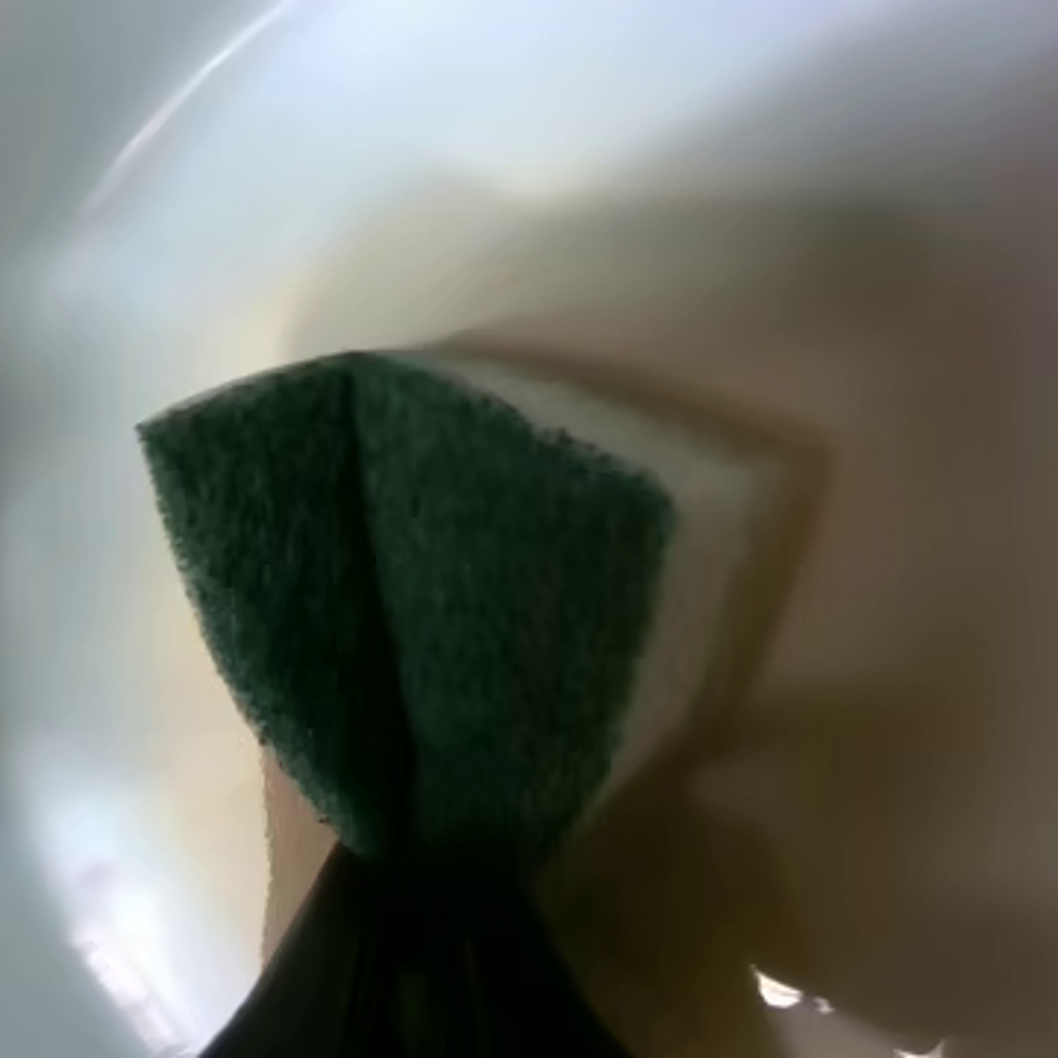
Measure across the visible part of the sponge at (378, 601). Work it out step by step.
True size ≈ 5.3 cm
Edges: (189, 584), (728, 634)
Apparent size = sqrt((728 - 189)^2 + (634 - 584)^2) = 541 px
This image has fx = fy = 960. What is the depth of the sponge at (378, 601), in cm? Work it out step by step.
Depth = focal length * true size / apparent size = 960 * 5.3 / 541 = 9.4 cm
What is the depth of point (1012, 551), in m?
0.084
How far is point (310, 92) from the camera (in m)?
0.107
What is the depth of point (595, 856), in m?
0.104
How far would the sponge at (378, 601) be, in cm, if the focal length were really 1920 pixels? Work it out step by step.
Depth = focal length * true size / apparent size = 1920 * 5.3 / 541 = 18.8 cm
